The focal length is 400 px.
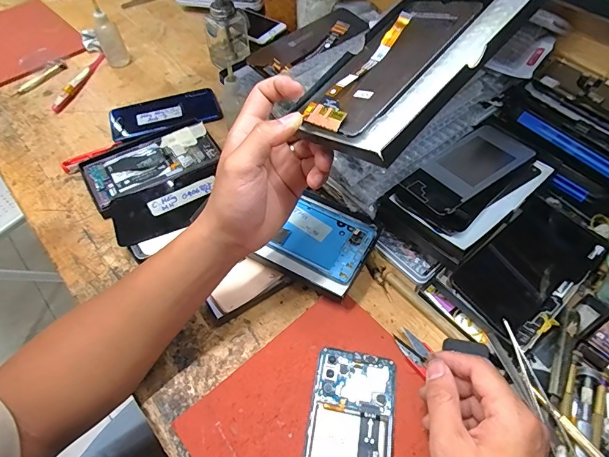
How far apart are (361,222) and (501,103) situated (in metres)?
0.221

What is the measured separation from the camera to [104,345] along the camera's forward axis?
1.039ft

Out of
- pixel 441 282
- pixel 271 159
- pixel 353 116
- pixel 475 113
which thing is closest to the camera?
pixel 353 116

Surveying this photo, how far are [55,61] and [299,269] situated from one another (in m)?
0.551

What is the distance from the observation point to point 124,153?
1.647ft

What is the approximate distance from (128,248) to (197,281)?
15.5cm

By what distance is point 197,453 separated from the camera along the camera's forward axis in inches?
12.85

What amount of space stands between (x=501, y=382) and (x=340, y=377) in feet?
0.432

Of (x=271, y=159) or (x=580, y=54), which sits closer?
(x=271, y=159)

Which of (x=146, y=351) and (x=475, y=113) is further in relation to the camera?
(x=475, y=113)

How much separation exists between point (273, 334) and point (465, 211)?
0.223 metres

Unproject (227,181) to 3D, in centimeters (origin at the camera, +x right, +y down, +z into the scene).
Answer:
(-5.6, -3.4, 28.4)

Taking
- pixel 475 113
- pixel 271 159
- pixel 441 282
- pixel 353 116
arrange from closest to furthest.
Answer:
pixel 353 116, pixel 271 159, pixel 441 282, pixel 475 113

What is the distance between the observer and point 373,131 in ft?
0.894

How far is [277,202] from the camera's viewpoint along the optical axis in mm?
337

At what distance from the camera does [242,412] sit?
1.132 ft

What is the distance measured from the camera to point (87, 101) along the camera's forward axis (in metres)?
0.581

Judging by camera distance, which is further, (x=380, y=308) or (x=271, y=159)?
(x=380, y=308)

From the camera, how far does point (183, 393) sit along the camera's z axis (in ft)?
1.173

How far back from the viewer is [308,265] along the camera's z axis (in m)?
0.415

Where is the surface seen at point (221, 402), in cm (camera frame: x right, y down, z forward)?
(-7.3, 15.1, 34.8)

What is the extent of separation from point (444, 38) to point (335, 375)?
0.949 feet

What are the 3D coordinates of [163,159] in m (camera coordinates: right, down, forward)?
(-0.180, -0.088, 0.497)
